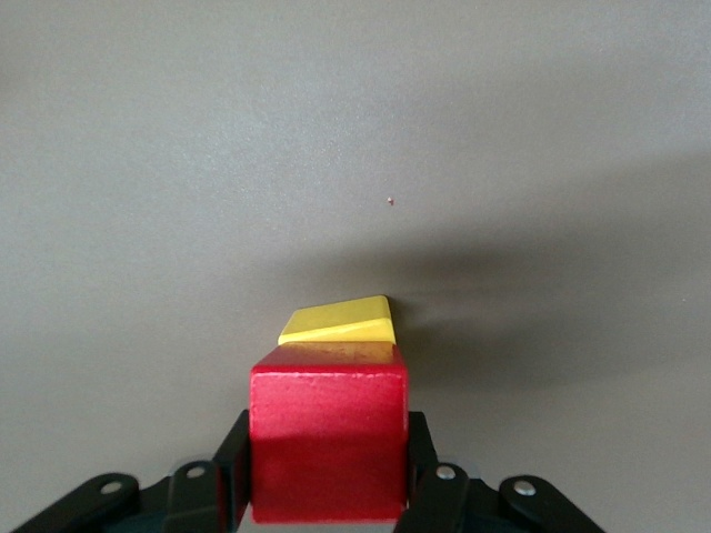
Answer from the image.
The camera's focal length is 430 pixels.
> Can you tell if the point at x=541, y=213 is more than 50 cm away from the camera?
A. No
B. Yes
A
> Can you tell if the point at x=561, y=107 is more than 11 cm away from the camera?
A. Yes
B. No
A
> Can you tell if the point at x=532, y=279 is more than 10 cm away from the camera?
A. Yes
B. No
A
